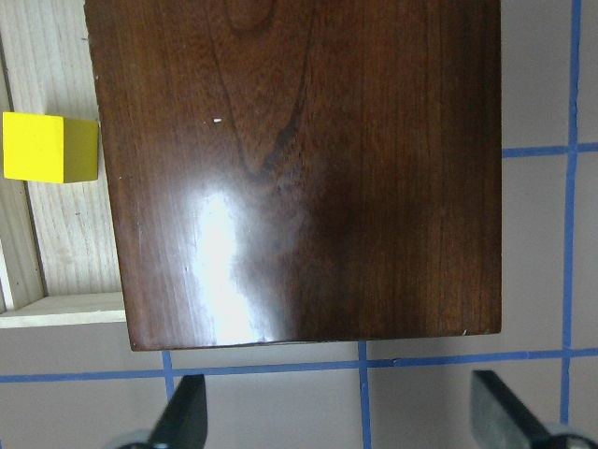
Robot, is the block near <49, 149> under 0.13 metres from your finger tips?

No

